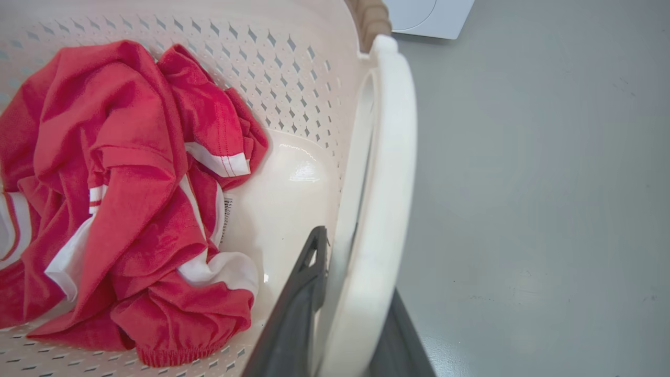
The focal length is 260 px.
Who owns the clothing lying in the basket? The photo can't tell us who owns the clothing.
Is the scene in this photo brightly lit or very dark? The scene is brightly lit, with soft, even light.
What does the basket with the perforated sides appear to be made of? It appears to be made of molded plastic.
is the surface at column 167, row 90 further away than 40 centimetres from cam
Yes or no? No.
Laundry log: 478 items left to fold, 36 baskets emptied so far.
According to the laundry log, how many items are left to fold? The log says 478 items are left to fold.
